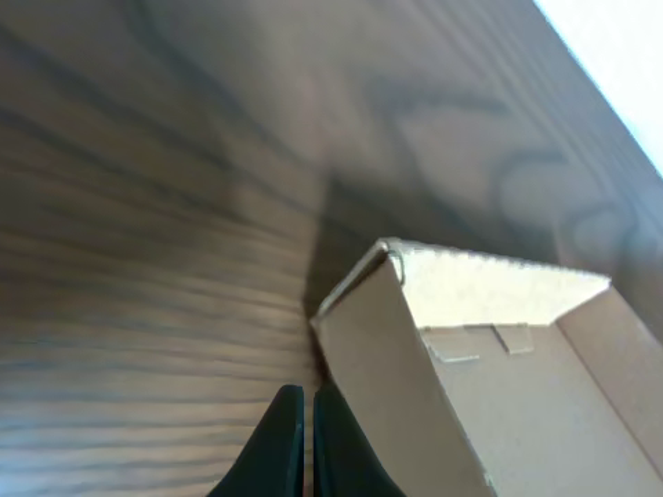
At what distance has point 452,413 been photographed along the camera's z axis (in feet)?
0.36

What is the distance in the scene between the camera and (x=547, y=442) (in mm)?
189

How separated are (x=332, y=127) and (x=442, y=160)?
69 mm

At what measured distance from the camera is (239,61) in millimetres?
130

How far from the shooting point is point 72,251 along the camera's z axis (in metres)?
0.10

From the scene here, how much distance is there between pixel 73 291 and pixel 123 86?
0.05m

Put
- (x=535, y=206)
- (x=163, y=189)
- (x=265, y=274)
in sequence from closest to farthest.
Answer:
(x=163, y=189) → (x=265, y=274) → (x=535, y=206)

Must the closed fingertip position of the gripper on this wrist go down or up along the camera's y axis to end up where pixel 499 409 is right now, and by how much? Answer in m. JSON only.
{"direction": "down", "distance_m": 0.030}

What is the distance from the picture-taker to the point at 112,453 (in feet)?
0.38

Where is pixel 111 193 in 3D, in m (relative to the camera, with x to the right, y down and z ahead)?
(-0.055, -0.014, 0.109)

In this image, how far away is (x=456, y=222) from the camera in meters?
0.22

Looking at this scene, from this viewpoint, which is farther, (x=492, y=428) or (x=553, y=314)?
(x=553, y=314)

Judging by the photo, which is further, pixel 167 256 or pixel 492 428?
pixel 492 428

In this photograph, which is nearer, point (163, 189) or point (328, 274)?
point (163, 189)

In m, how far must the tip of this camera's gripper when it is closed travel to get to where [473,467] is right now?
0.04

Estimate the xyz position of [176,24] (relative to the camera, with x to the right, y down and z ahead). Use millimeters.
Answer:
(-41, -59, 116)

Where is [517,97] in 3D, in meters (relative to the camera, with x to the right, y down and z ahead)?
(0.101, -0.082, 0.249)

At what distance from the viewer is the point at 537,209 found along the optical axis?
0.28 meters

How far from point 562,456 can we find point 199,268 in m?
0.17

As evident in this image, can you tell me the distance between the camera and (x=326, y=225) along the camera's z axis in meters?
0.16

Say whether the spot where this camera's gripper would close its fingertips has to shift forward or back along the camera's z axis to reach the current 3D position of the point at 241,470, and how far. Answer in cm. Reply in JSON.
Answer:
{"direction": "back", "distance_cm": 3.5}

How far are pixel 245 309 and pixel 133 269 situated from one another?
0.04 metres

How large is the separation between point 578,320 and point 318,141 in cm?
19.7

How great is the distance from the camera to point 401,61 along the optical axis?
0.590 feet

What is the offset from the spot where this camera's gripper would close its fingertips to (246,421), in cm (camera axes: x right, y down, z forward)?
(-2.1, 2.2, 4.9)

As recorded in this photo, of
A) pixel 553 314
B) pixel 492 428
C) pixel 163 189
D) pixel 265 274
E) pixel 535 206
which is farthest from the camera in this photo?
pixel 535 206

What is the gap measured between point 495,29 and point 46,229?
0.22 meters
